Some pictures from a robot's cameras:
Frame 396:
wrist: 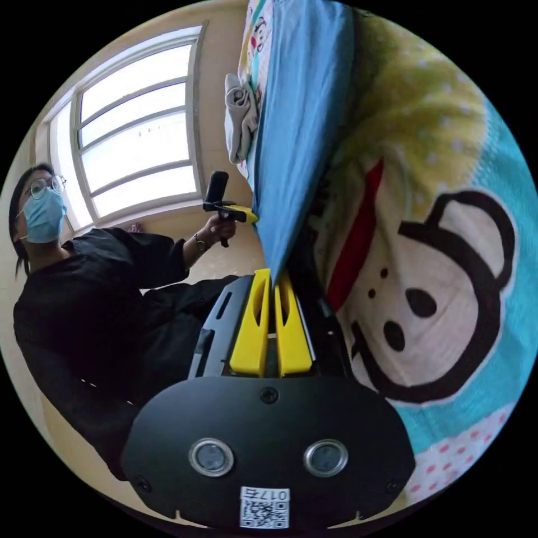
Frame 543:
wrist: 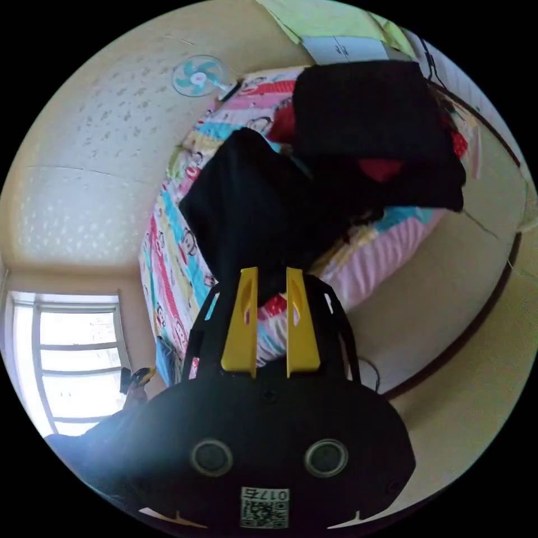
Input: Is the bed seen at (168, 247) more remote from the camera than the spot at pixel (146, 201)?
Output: no
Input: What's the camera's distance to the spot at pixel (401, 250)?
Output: 28.1 cm
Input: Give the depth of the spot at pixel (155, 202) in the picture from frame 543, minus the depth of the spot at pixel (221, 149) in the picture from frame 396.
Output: 25.9 cm
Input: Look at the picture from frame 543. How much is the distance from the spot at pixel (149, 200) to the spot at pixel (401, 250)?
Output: 187.0 cm
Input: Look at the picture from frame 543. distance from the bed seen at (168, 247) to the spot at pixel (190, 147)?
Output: 77.8 cm
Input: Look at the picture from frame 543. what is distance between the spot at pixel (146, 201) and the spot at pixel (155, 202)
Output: 8.5 cm
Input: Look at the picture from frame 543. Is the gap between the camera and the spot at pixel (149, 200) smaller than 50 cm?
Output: no
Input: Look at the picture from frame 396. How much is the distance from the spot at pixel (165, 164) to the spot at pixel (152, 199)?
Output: 38.4 cm
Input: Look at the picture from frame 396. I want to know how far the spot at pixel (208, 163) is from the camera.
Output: 105.2 cm
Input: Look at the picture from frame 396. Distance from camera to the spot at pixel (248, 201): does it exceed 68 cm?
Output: yes
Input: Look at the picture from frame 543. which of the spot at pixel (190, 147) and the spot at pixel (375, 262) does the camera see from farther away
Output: the spot at pixel (190, 147)
